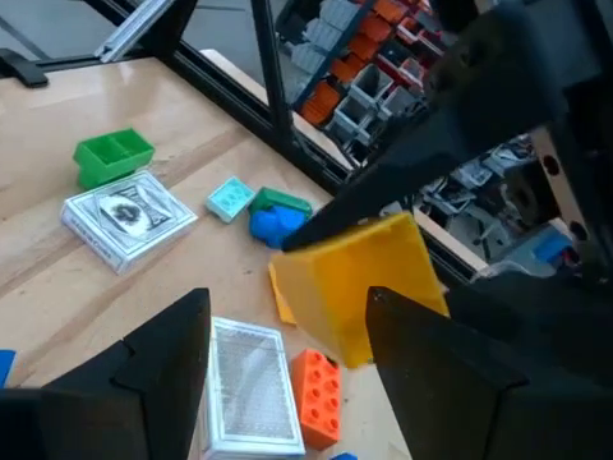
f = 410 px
If the white card pack at (127, 215) slid steadily leftward across the picture while the green brick at (268, 198) stayed put, would their side-to-side gap shrink at first?
[A] yes [B] no
B
When shrinking the frame from the left edge only, which survives the crop longest, the white card pack at (127, 215) or the orange brick at (314, 375)?
[A] the orange brick [B] the white card pack
A
Suppose a haze effect is added that grows stronger toward the bottom of the picture; which of the green brick at (268, 198) or the orange brick at (314, 375) looks hazier?
[A] the orange brick [B] the green brick
A
